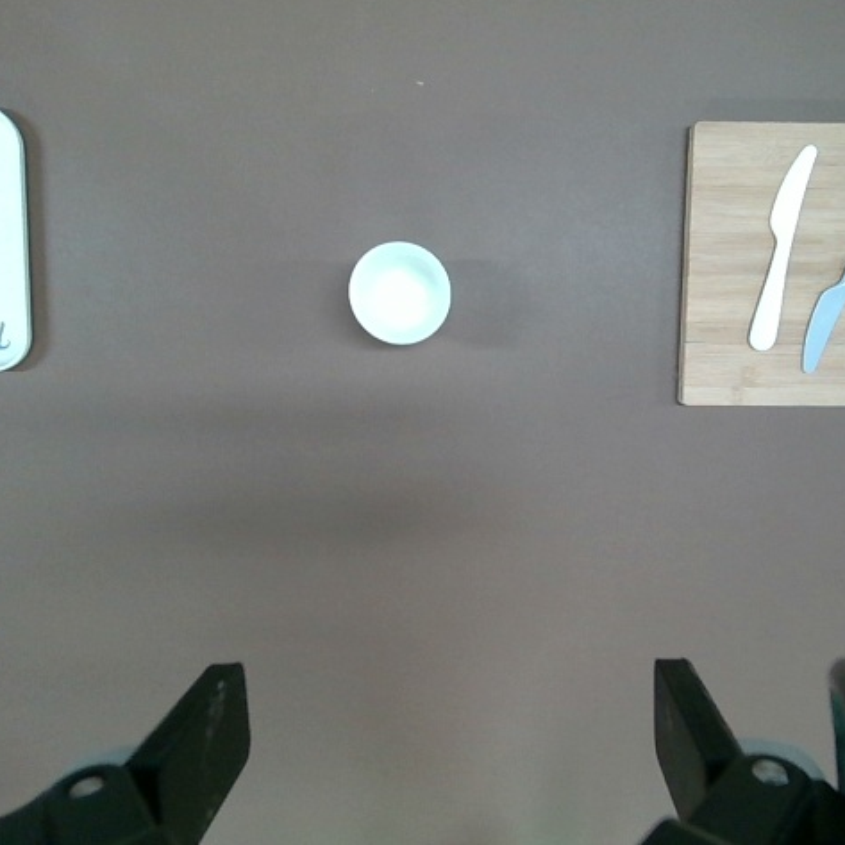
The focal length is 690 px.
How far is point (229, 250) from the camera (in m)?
0.59
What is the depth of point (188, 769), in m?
0.12
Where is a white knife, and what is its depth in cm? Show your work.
Location: (786, 206)
Edge pixels: (757, 349), (801, 151)
Apparent span = √((801 - 757)² + (349 - 151)²) = 203 px
Real span ≈ 16.8 cm
Depth = focal length × real span / apparent span = 690 × 16.8 / 203 = 57.1 cm
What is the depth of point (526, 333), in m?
0.60
